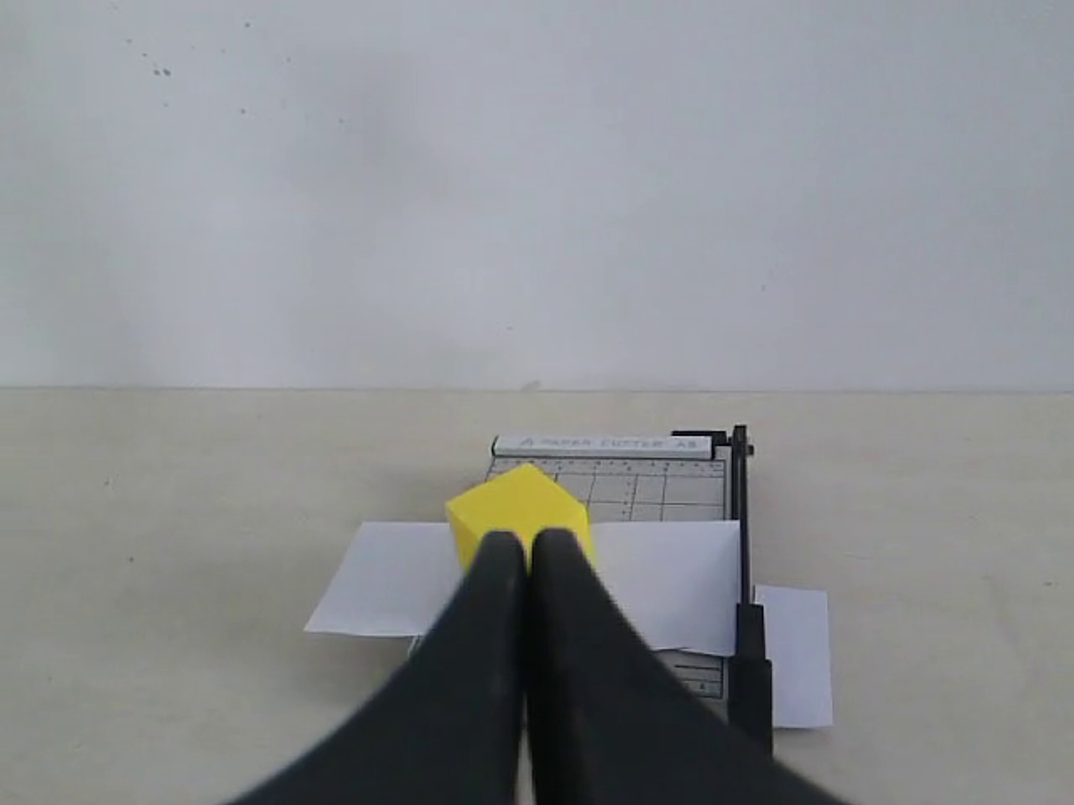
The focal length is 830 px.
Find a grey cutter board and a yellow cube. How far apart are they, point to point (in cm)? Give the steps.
Grey cutter board: pixel (635, 477), depth ≈ 58.9 cm
Yellow cube: pixel (521, 502), depth ≈ 48.4 cm
Offset across the image ≈ 8.0 cm
Depth offset = 58.9 − 48.4 = 10.5 cm
Distance = √(offset across the image² + depth offset²) = √(8.0² + 10.5²) = 13.2 cm
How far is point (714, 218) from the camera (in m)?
0.667
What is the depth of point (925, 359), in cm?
68.5
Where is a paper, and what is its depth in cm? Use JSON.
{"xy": [796, 612], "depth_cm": 50.8}
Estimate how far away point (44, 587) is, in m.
0.630
